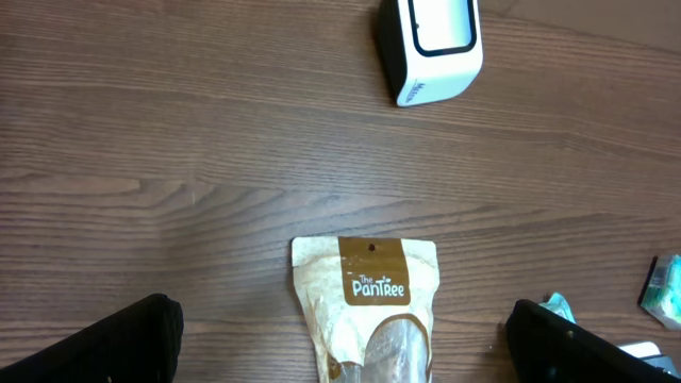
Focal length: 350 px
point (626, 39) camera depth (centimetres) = 50.6
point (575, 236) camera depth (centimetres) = 41.9
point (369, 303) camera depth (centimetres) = 30.6
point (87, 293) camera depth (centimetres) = 28.7
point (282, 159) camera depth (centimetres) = 34.8
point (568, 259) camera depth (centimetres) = 41.0
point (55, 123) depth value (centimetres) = 30.4
